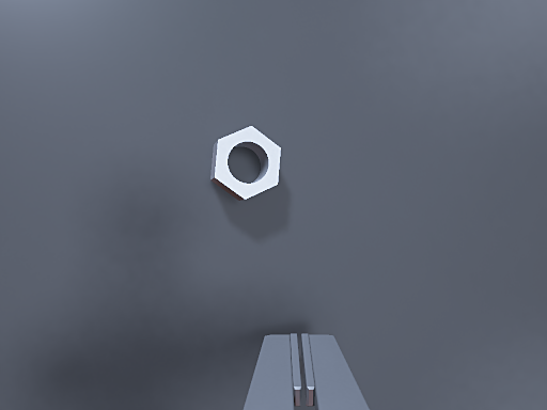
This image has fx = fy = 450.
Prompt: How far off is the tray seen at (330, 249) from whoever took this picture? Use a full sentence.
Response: Measured from the camera, the tray seen at (330, 249) is 12.5 cm away.

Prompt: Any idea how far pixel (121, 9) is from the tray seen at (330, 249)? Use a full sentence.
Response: Measured point to point, pixel (121, 9) and the tray seen at (330, 249) are 8.3 cm apart.

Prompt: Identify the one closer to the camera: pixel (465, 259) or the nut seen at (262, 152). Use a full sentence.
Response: Between pixel (465, 259) and the nut seen at (262, 152), the one closer to the camera is the nut seen at (262, 152).

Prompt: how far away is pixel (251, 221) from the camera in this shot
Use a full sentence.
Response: The range from the camera to pixel (251, 221) is 11.9 cm.

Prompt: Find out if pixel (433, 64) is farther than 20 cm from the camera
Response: No.

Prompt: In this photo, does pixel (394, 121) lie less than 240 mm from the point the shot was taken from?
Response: Yes.

